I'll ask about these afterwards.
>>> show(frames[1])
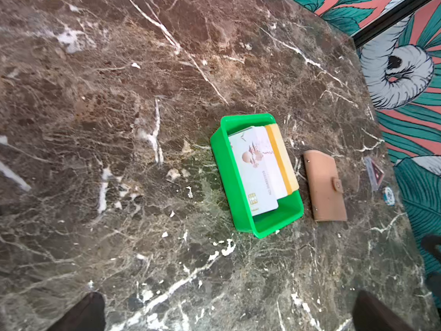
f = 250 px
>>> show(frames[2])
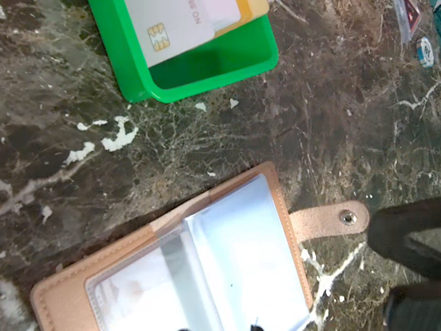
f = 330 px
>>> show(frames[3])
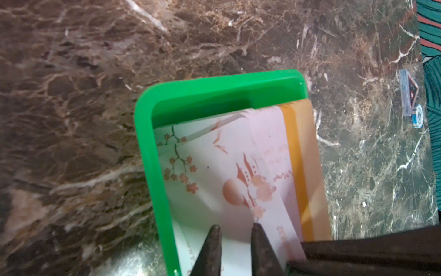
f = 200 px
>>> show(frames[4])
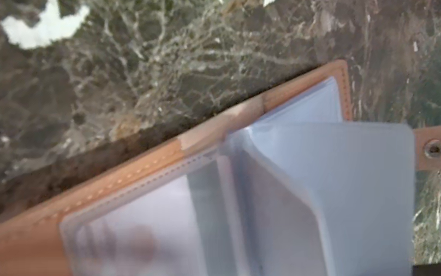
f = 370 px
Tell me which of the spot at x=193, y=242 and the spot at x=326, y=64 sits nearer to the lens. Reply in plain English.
The nearer to the camera, of the spot at x=193, y=242 and the spot at x=326, y=64, is the spot at x=193, y=242.
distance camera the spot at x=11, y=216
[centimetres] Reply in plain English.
In camera coordinates, the spot at x=11, y=216 has a depth of 8.8 cm.
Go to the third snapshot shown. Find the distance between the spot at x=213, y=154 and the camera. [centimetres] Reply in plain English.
The distance from the camera to the spot at x=213, y=154 comes out to 9.4 cm.
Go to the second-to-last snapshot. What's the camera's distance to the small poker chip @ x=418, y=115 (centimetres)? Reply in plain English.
Relative to the camera, the small poker chip @ x=418, y=115 sits at a depth of 33.9 cm.
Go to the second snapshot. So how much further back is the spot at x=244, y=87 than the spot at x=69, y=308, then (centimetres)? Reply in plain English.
How much farther the spot at x=244, y=87 is than the spot at x=69, y=308 from the camera: 9.3 cm.
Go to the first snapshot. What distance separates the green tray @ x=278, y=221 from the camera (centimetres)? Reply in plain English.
The distance between the lens and the green tray @ x=278, y=221 is 29.9 cm.
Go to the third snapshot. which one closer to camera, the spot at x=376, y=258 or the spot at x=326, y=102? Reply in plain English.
Between the spot at x=376, y=258 and the spot at x=326, y=102, the lens is nearest to the spot at x=376, y=258.
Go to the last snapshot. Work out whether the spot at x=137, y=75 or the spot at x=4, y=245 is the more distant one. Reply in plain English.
For the spot at x=137, y=75 versus the spot at x=4, y=245, the deeper object is the spot at x=137, y=75.
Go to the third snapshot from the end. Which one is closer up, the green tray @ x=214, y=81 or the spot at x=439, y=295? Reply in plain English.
Comparing the green tray @ x=214, y=81 and the spot at x=439, y=295, the smaller distance from the camera belongs to the spot at x=439, y=295.
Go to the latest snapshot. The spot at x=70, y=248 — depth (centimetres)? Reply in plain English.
The distance from the camera to the spot at x=70, y=248 comes out to 9.2 cm.
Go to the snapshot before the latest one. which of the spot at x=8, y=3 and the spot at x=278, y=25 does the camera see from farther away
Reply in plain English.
Of the pair the spot at x=8, y=3 and the spot at x=278, y=25, the one farther out is the spot at x=278, y=25.
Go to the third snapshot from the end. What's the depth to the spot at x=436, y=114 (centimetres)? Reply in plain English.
Along the camera's viewing axis, the spot at x=436, y=114 is 46.5 cm out.
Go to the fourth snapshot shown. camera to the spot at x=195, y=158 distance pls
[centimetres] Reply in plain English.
The distance from the camera to the spot at x=195, y=158 is 11.8 cm.
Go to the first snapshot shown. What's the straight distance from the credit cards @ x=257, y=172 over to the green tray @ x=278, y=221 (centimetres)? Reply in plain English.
As the crow flies, the credit cards @ x=257, y=172 to the green tray @ x=278, y=221 is 5.9 cm.
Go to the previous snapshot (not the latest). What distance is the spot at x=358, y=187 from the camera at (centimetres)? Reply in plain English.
The camera depth at the spot at x=358, y=187 is 23.6 cm.
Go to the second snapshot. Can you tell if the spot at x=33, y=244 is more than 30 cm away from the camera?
no
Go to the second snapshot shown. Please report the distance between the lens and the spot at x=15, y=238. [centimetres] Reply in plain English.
Seen from the camera, the spot at x=15, y=238 lies at a depth of 13.8 cm.
